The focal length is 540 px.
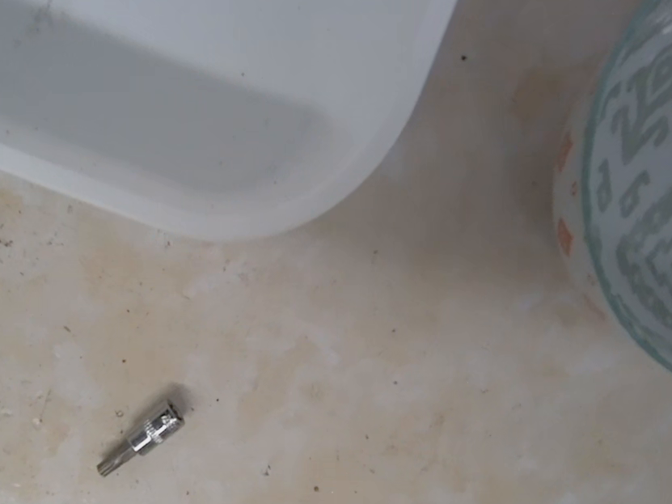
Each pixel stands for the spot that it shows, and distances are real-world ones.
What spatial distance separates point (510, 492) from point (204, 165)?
0.540 feet

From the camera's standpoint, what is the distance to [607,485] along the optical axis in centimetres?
22.7

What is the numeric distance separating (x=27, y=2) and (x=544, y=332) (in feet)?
0.70

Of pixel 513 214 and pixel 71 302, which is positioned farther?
pixel 513 214

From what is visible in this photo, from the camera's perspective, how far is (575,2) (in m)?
0.23

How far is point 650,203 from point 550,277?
0.04m

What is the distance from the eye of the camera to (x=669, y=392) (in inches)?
9.15

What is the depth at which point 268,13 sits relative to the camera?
7.97 inches

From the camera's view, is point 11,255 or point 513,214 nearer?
point 11,255

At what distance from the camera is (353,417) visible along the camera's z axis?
20.6 cm

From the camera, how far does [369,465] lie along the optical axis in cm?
20.7

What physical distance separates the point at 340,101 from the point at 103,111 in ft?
0.27

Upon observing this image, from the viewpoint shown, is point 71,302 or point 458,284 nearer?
point 71,302

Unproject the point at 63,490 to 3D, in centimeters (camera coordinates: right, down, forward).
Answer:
(-10.3, 8.4, 18.1)

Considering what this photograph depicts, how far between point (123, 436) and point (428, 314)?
0.12 metres

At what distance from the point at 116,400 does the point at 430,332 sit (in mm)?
120

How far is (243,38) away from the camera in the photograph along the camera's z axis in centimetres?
20.0

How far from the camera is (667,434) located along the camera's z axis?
23.2cm

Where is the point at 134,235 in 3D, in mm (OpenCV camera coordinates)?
(-73, -6, 190)

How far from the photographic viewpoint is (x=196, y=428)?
19.3 cm

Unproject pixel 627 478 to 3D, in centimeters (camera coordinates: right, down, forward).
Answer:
(11.2, 8.4, 22.9)
